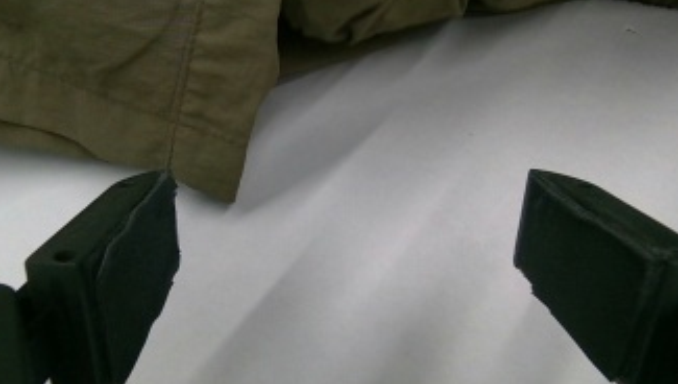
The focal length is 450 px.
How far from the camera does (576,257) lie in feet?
0.269

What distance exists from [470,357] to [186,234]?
88 millimetres

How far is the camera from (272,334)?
0.122 meters

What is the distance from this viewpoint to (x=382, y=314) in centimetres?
12.7

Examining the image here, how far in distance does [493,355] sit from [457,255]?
0.095ft

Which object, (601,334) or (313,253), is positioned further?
(313,253)

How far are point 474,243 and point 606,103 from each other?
0.268 ft

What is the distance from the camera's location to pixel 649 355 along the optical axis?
7.0 centimetres

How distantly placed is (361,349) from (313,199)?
4.8cm

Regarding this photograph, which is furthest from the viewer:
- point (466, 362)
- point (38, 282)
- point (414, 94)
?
point (414, 94)

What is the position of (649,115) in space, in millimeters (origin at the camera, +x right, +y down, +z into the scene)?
(113, -28, 170)

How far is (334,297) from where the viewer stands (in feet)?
0.420

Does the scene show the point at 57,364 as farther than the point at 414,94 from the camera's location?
No

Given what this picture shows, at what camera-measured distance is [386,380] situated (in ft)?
0.388

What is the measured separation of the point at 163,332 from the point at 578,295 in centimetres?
10.0

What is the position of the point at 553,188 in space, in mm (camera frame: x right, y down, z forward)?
(41, -1, 89)

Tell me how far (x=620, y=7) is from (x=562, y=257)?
0.551 feet

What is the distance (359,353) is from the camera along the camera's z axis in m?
0.121

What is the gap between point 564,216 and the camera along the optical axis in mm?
84

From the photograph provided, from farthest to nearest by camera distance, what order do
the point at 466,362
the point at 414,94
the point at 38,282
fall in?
the point at 414,94 → the point at 466,362 → the point at 38,282

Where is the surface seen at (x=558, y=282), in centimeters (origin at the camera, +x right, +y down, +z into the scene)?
(4.1, 1.7, 8.7)

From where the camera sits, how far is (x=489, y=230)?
14.2 cm

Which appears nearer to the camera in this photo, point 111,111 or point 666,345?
point 666,345
